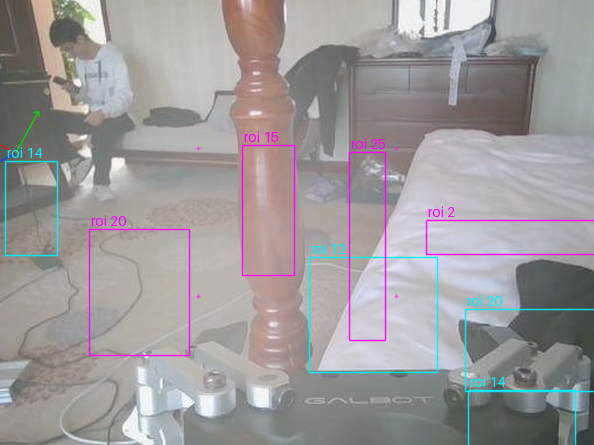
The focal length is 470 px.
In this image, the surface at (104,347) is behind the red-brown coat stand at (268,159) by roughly 0.93 metres.
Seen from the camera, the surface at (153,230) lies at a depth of 2.62 metres.
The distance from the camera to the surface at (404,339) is 0.44 metres.
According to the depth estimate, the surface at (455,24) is 3.13 metres from the camera.
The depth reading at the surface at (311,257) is 2.19 metres.
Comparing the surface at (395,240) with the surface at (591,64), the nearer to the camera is the surface at (395,240).
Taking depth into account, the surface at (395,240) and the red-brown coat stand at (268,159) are 0.24 metres apart.
